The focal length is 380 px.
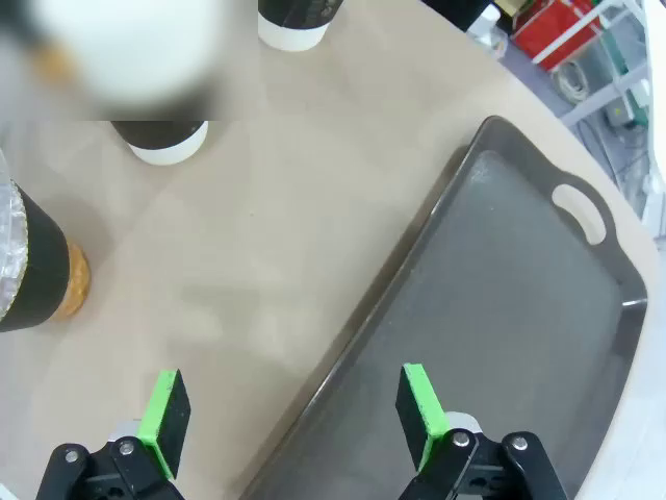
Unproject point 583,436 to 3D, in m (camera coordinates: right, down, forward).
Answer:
(0.251, 0.176, 0.290)

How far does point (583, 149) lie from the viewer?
0.357 m

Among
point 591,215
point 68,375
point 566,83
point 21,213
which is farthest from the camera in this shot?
point 566,83

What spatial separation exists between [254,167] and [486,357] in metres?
0.230

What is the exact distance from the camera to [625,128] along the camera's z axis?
190.8cm

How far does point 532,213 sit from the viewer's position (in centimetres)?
31.3

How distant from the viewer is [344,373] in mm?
247

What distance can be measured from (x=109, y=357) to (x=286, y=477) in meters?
0.143

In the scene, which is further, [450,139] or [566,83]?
[566,83]

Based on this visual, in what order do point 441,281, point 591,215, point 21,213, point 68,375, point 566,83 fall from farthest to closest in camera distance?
point 566,83 > point 591,215 > point 441,281 > point 68,375 > point 21,213

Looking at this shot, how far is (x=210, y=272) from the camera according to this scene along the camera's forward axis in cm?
23.9

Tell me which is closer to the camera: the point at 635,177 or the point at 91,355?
the point at 91,355

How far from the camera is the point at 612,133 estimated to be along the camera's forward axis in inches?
72.36

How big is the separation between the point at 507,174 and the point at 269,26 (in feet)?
0.787

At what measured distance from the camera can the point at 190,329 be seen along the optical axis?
9.06 inches

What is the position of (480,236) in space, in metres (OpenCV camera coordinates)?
(0.120, -0.020, 0.293)

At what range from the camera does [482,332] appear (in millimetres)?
281

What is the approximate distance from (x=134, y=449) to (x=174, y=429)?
26mm

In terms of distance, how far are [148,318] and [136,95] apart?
14.3 cm

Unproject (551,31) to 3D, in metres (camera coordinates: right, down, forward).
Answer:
(1.120, -1.177, 1.449)

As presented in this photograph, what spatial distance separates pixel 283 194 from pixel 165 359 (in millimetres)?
138

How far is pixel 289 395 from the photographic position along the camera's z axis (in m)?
0.239

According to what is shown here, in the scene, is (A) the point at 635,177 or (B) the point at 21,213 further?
(A) the point at 635,177
